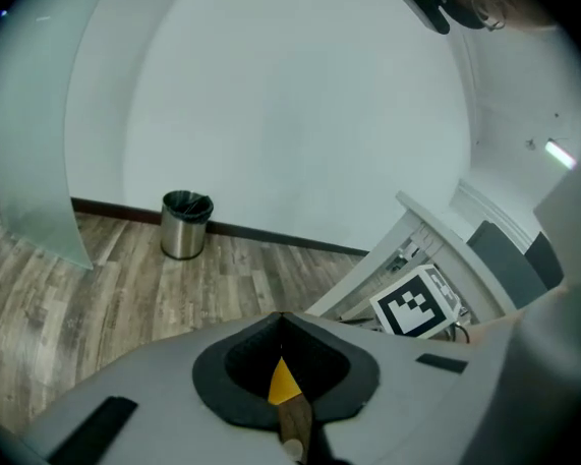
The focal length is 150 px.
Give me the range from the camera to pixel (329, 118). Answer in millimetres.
around 764 mm
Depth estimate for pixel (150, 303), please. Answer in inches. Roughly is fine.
around 18 in
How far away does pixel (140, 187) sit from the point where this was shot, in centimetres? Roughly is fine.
around 60 cm
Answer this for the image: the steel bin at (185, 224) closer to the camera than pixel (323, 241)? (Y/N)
Y
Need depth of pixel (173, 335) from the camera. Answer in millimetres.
around 426 mm
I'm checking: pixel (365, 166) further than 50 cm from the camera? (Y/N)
Y
